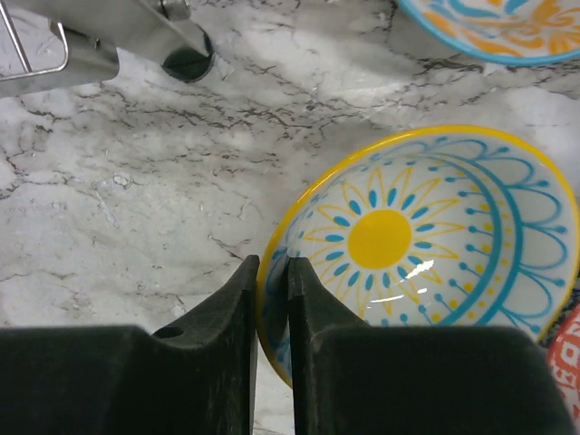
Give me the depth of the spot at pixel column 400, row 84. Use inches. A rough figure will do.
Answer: 6 inches
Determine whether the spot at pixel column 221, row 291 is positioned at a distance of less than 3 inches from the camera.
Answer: No
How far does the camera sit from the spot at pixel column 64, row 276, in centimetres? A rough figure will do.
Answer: 18 centimetres
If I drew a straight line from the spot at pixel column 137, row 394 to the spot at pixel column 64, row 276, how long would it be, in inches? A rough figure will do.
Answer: 7 inches
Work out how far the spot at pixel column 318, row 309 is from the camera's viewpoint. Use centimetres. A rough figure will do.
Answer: 9 centimetres
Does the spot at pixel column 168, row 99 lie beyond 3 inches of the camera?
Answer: Yes
